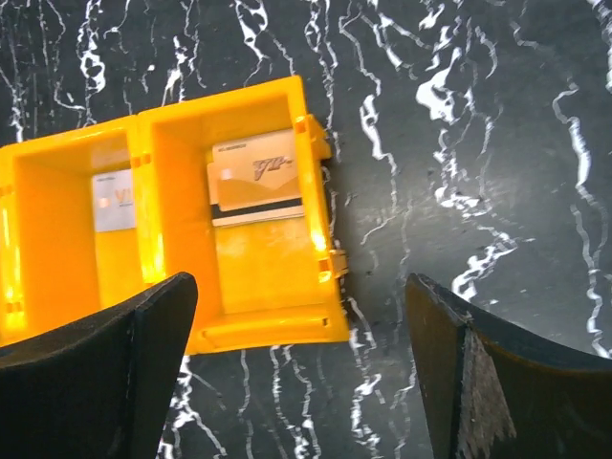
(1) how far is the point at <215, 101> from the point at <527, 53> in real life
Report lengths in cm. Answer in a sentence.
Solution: It's about 23.1 centimeters.
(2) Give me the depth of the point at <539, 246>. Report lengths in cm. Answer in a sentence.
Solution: It's roughly 29.5 centimeters from the lens.
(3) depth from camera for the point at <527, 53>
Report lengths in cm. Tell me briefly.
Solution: Around 30.3 centimeters.
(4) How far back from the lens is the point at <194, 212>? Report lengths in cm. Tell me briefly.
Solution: Around 32.6 centimeters.
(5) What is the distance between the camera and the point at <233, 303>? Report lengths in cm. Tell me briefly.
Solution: Roughly 35.0 centimeters.
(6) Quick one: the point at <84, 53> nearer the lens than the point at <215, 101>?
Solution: no
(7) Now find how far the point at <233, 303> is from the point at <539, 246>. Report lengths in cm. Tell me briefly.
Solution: Just about 24.2 centimeters.
